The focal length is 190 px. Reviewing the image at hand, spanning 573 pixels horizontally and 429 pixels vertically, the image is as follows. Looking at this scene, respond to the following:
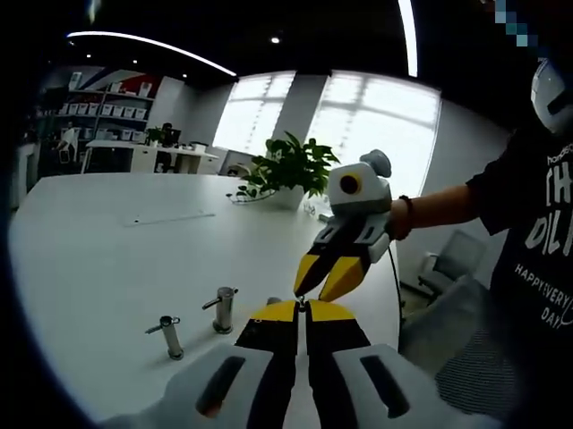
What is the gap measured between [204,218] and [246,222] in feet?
0.439

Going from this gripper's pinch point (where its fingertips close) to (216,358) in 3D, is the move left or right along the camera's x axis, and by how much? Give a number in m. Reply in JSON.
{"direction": "left", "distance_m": 0.033}

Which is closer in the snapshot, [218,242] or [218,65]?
[218,242]

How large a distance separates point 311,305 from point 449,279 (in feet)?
7.203

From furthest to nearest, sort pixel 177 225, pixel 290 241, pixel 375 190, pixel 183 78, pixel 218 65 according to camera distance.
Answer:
pixel 183 78, pixel 218 65, pixel 290 241, pixel 177 225, pixel 375 190

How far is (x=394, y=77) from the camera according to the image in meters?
1.957

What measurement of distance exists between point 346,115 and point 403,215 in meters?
2.710

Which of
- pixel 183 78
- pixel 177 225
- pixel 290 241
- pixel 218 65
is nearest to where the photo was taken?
pixel 177 225

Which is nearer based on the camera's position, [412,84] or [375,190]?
[375,190]

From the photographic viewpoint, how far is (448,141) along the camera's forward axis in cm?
176.4

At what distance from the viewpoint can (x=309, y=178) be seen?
2.714 ft

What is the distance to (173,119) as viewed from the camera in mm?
3957

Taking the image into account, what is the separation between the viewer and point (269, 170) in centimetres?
83.8

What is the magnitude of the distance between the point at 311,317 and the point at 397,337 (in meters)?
0.292

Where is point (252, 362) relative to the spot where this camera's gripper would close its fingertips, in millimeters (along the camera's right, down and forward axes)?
(-19, -7, -64)

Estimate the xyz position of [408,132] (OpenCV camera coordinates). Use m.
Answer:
(1.493, -1.143, 2.047)

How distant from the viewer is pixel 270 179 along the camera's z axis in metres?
0.834

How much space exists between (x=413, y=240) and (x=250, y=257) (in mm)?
2320

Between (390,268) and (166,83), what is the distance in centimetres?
607.4

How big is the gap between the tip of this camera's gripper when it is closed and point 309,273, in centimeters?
5.6

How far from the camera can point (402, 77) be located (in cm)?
189.7

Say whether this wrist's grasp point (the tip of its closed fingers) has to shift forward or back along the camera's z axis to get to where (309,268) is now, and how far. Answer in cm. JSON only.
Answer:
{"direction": "forward", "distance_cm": 5.9}

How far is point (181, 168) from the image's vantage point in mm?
3004

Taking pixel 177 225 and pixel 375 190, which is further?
pixel 177 225

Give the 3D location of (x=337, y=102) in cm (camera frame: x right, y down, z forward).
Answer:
(61.6, -177.0, 247.5)

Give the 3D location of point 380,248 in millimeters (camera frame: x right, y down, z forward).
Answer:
(85, 32, 180)

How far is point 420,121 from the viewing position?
194.1 cm
